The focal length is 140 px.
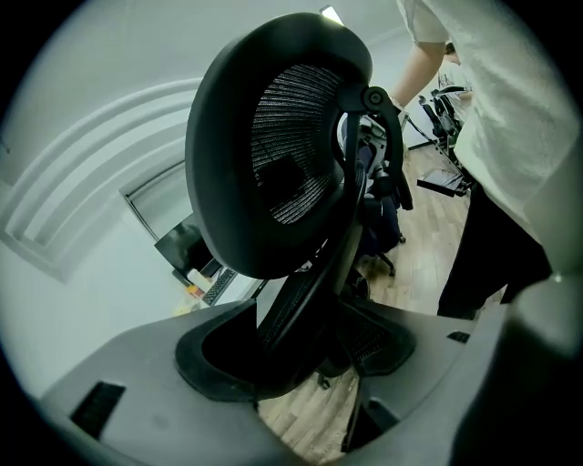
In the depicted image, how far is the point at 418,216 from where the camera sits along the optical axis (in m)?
1.195

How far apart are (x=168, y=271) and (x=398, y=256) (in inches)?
75.45

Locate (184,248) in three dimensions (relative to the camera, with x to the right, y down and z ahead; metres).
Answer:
(-0.757, 0.113, 0.806)

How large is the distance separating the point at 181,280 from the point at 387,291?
154.7 centimetres

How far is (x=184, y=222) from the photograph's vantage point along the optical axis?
2.699 ft

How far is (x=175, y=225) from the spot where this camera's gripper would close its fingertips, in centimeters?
145.5

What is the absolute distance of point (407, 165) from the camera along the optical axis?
6.985 feet

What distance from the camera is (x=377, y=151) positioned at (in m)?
0.252

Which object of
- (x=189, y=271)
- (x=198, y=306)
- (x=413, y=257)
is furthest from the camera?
(x=413, y=257)

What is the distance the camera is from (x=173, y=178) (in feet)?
3.428

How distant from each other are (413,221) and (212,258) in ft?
6.325

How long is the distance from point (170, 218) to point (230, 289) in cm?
97.3

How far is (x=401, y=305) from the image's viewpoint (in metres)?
0.752

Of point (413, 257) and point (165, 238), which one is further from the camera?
point (413, 257)

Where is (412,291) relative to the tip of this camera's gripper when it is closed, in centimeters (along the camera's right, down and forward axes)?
(84.8, 37.4, 65.6)

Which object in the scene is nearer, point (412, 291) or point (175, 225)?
point (412, 291)

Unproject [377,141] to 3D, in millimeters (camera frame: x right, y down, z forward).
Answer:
(182, -198, 238)

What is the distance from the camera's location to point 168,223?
3.311 feet

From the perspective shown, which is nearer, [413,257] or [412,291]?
[412,291]

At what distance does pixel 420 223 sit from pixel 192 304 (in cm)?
208.2

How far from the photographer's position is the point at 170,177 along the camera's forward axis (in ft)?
3.367

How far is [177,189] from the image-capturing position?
107.0cm

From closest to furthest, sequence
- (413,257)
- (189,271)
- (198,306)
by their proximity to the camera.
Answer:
(198,306) → (189,271) → (413,257)

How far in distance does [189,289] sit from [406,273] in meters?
1.624

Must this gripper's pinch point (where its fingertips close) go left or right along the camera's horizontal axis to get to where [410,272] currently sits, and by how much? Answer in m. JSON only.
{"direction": "right", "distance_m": 0.915}

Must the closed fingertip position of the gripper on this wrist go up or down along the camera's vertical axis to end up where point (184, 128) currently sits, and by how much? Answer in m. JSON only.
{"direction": "up", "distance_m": 1.028}

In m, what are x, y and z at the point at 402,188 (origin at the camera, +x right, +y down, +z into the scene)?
(0.684, -0.277, 0.714)
